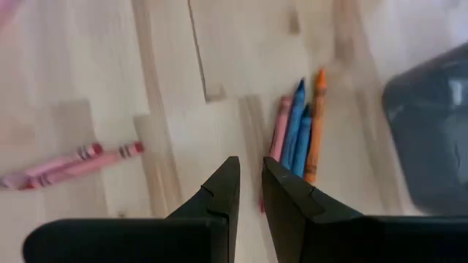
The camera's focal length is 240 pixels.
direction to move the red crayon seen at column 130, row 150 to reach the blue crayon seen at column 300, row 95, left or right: right
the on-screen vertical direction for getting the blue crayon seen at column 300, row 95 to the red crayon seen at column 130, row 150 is down
